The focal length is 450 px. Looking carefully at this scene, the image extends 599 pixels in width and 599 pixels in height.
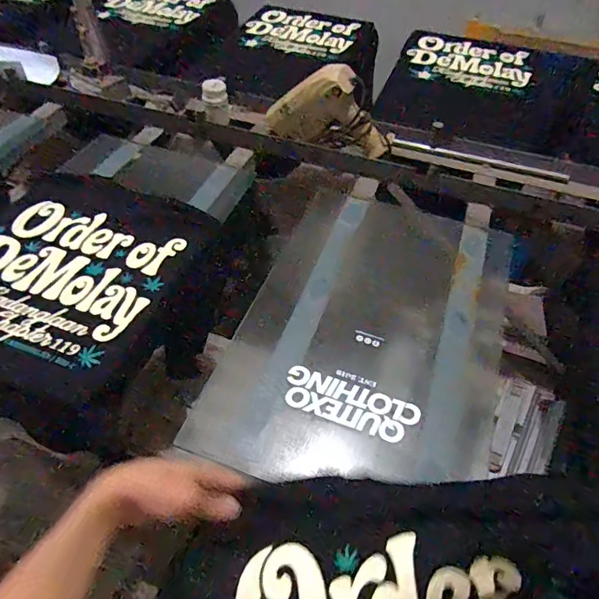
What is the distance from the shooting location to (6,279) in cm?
80.1

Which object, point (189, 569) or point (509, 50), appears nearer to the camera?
point (189, 569)

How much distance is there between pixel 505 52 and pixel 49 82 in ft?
4.56

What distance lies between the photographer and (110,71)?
3.982ft

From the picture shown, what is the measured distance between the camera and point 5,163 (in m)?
1.11

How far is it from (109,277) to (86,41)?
0.77 metres

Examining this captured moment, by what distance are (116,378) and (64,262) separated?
256 millimetres

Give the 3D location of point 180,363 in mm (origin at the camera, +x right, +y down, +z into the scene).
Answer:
(-208, 112, 789)

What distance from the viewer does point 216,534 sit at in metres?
0.45

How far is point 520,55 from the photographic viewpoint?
1.42 m

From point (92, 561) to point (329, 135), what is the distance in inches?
36.14

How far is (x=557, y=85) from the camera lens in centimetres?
130.1

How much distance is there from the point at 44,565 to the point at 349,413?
0.39 meters

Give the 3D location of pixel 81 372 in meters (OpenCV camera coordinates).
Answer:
(-0.338, 0.112, 0.699)

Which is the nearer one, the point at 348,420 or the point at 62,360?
the point at 348,420

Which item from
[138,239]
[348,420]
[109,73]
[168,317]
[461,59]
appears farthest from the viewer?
[461,59]

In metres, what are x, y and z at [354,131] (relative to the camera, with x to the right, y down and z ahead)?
(0.123, -0.380, 1.020)

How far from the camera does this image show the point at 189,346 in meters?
0.80

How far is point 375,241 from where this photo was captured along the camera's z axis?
0.89 metres

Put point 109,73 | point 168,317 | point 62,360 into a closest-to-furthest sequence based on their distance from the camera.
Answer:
point 62,360 → point 168,317 → point 109,73

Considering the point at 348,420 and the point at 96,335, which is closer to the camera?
the point at 348,420

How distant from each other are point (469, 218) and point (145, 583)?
823 millimetres

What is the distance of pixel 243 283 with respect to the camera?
32.95 inches
